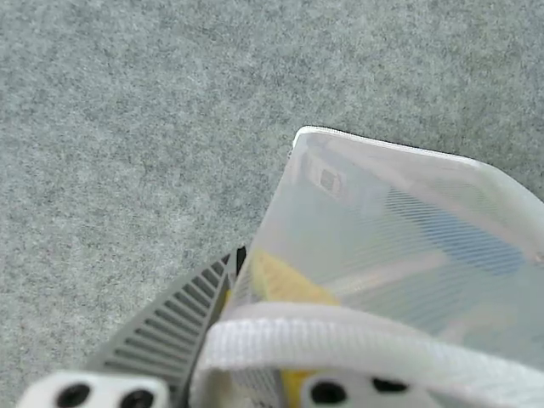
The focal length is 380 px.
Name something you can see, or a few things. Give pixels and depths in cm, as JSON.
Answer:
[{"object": "pouch", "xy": [382, 230], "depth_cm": 18.0}]

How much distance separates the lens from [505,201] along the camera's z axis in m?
0.20

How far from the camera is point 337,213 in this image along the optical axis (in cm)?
17.4

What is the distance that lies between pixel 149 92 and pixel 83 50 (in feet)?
0.13

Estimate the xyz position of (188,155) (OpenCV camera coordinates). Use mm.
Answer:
(-51, -30, 230)

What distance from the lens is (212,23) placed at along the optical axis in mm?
219

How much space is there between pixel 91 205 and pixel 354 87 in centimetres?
17.4

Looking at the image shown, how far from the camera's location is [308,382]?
56mm

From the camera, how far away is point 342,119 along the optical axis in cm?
23.8

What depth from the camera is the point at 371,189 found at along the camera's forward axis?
0.18 metres

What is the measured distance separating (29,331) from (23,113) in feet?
0.43

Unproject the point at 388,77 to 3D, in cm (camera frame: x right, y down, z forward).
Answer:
(7.1, -7.9, 23.7)

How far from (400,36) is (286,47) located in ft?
0.23

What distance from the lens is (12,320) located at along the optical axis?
9.22 inches

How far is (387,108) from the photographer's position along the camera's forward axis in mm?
241
